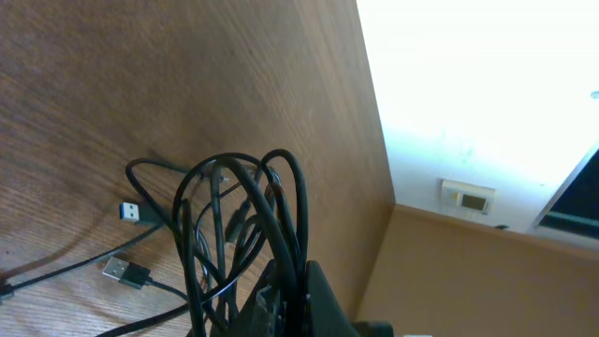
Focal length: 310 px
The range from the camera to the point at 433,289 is 87.7 cm.
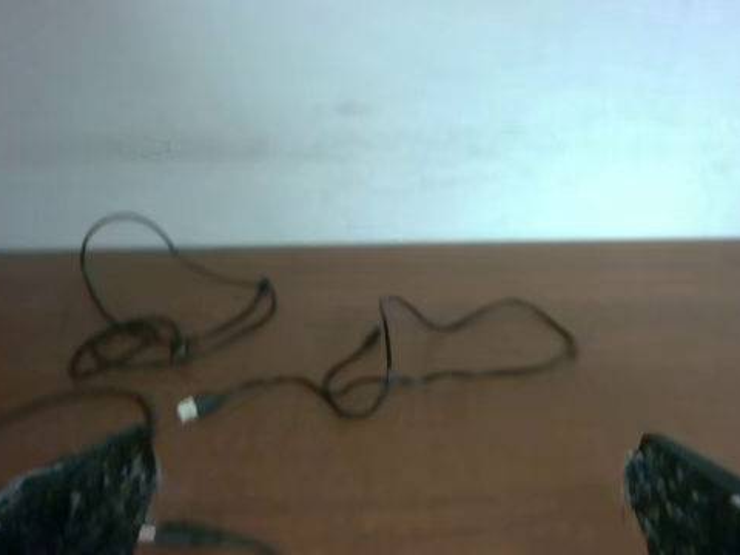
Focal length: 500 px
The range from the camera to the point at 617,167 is 59.2 cm.
